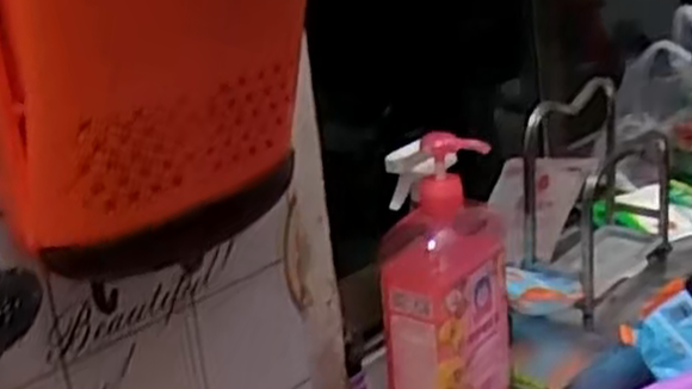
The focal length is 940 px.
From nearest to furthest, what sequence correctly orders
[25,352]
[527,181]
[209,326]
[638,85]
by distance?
[25,352], [209,326], [527,181], [638,85]

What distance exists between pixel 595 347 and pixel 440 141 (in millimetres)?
359

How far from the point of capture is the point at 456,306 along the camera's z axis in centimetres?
74.6

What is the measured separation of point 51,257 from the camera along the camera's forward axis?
1.389ft

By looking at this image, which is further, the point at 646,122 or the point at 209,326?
the point at 646,122

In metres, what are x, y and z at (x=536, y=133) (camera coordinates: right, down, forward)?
(0.204, -0.067, 1.018)

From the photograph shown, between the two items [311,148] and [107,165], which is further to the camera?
[311,148]

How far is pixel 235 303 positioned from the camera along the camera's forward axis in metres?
0.602

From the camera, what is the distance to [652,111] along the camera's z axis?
51.50 inches

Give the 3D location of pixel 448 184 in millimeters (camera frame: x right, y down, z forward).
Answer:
(81, -9, 755)

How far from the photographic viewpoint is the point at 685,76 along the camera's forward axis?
129.9cm

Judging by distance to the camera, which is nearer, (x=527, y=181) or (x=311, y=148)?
(x=311, y=148)

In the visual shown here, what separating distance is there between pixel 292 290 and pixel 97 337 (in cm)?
15.3

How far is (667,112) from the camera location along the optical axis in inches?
51.59

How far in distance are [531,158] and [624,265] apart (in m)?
0.206

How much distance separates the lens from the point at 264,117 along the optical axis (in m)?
0.478

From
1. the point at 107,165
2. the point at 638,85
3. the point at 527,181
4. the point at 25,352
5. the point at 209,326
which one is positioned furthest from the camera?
the point at 638,85

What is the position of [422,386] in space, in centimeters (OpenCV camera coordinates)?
(6.2, 15.4, 78.2)

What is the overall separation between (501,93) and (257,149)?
5.283 ft

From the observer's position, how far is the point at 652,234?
1171mm

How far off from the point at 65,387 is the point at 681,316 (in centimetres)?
76.3

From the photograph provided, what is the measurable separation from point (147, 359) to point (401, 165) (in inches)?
14.13

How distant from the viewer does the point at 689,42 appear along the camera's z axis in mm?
1310
